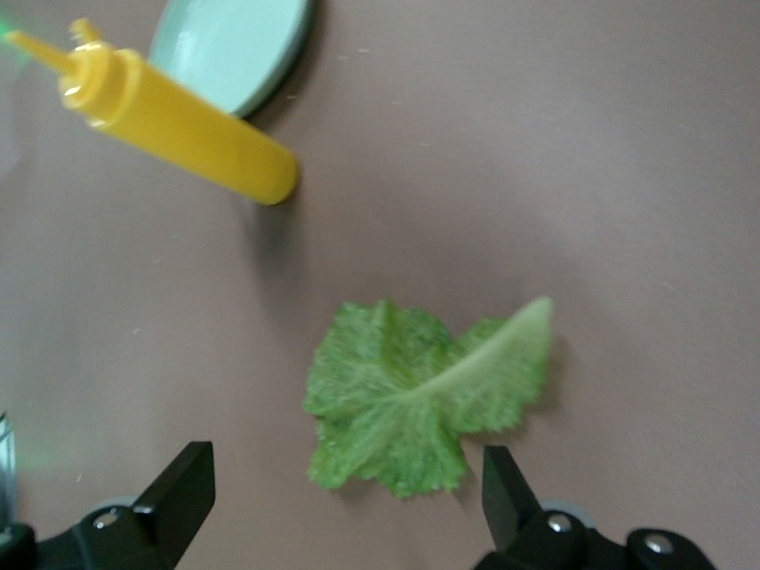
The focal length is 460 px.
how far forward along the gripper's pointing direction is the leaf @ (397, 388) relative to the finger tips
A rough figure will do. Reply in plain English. 9 cm from the fingertips.
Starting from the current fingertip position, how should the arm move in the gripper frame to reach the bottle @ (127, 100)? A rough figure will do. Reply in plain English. 13 cm left, 15 cm up and 10 cm forward, relative to the hand.
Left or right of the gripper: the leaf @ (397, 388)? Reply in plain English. For the leaf @ (397, 388), it's right.
